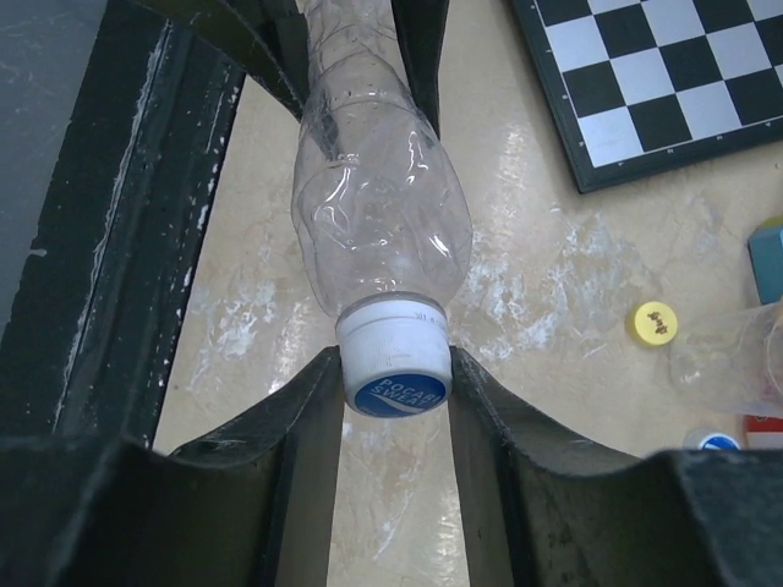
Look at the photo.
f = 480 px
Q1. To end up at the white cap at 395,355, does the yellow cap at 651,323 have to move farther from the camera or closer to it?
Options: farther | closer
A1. closer

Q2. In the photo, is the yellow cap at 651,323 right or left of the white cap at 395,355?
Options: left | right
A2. right

